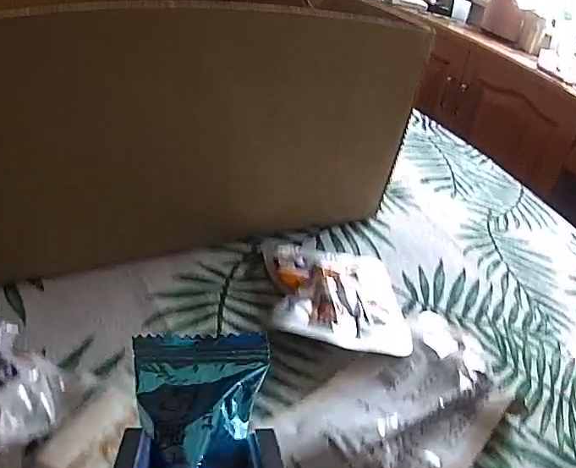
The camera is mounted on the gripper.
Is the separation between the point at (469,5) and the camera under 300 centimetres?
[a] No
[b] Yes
[b]
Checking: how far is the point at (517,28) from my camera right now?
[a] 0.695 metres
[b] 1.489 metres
[b]
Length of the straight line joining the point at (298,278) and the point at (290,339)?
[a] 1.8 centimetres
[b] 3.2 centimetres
[b]
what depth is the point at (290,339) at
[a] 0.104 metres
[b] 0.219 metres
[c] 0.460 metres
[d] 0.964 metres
[b]
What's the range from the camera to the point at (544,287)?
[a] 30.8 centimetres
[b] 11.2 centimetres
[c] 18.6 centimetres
[a]
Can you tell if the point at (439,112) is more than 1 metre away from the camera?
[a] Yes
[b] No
[a]
